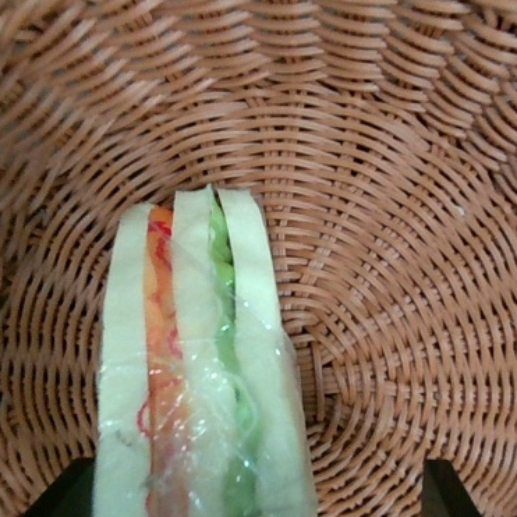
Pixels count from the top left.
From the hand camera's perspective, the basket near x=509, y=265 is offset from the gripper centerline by 2.2 inches up.
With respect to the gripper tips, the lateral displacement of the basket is 3.4 inches right.
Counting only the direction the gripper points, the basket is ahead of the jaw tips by 1.9 inches.
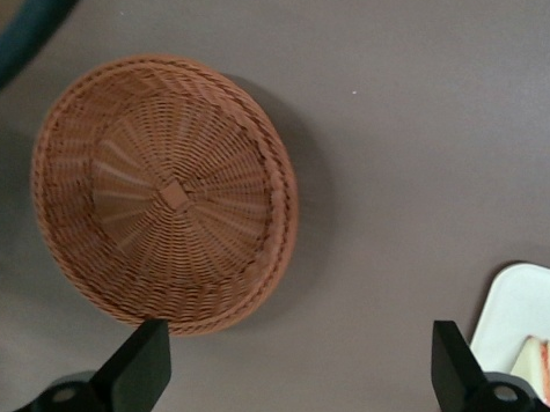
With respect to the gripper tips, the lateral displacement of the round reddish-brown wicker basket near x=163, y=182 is 7.0 inches left.
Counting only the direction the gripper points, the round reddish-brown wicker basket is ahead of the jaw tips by 13.2 inches.
